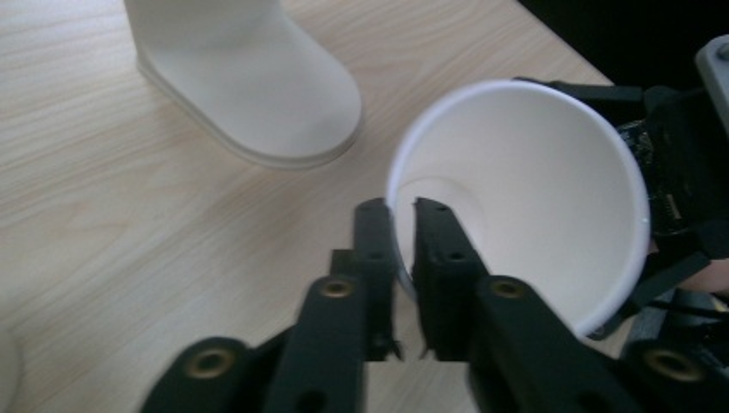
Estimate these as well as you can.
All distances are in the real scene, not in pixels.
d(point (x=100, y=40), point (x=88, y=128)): 7 cm
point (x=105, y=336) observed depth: 16 cm
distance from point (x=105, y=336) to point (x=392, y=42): 28 cm
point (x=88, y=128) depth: 19 cm
